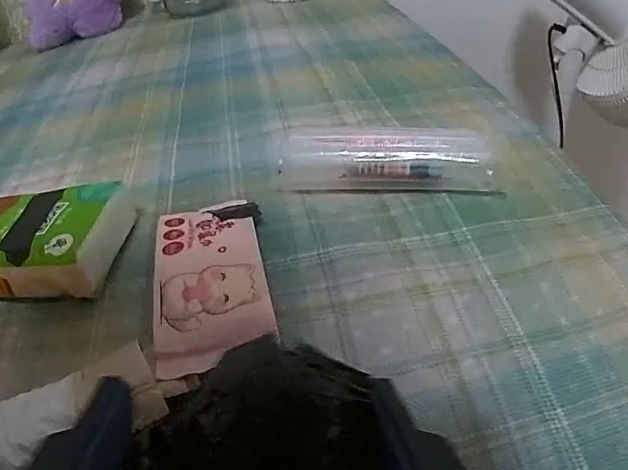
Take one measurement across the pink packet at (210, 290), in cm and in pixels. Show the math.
Physical size ≈ 3.9 cm
Endpoints: (153, 300), (266, 281)
Size in the image = √((266 − 153)² + (300 − 281)²) = 115 px
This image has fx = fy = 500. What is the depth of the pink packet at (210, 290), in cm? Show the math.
Depth = focal length × physical size / size in the image = 500 × 3.9 / 115 = 17.0 cm
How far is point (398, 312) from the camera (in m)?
0.161
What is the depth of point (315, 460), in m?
0.092
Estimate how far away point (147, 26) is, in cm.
51.0
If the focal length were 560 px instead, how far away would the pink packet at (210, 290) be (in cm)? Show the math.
Depth = focal length × physical size / size in the image = 560 × 3.9 / 115 = 19.0 cm
